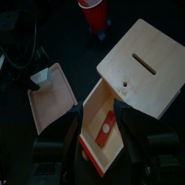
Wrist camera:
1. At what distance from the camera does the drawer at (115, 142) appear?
About 29.2 centimetres.
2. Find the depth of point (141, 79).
About 22.0 centimetres.
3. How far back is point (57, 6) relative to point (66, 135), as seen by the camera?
About 50.6 centimetres.
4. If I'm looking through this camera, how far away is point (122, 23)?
About 42.2 centimetres.
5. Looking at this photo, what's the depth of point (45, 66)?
About 45.5 centimetres.
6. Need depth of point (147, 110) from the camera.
About 19.9 centimetres.
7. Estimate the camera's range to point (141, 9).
About 41.8 centimetres.
